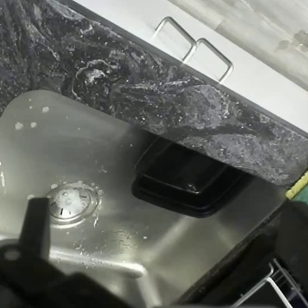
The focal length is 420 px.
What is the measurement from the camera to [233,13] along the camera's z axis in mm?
1510

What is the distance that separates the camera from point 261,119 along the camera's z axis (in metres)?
0.61

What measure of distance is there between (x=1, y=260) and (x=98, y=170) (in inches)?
25.78

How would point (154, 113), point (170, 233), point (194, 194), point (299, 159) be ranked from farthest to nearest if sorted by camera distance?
point (170, 233), point (194, 194), point (299, 159), point (154, 113)

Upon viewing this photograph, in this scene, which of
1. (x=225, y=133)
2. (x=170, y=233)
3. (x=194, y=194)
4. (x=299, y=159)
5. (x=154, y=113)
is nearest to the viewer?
(x=154, y=113)

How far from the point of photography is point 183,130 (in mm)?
568

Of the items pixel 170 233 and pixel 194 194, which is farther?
pixel 170 233

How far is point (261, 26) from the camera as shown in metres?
1.61

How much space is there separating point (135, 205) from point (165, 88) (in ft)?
1.29

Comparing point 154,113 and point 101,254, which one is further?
point 101,254

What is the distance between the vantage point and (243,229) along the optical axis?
2.819 ft

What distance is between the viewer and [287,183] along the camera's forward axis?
734 mm

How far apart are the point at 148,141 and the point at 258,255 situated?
296 mm

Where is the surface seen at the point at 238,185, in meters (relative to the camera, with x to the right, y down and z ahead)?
(0.164, 0.062, 0.871)

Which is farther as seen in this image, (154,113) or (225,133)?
(225,133)

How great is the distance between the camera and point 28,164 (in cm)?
68.6

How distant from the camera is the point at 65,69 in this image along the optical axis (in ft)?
1.45

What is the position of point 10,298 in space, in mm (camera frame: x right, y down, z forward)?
(-37, 37, 104)

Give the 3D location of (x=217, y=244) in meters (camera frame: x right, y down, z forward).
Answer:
(0.128, 0.188, 0.903)

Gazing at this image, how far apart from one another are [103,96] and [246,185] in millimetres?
465

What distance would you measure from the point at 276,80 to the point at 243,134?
85 millimetres

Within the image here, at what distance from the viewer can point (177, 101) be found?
0.53 metres

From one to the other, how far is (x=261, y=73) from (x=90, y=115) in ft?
0.84
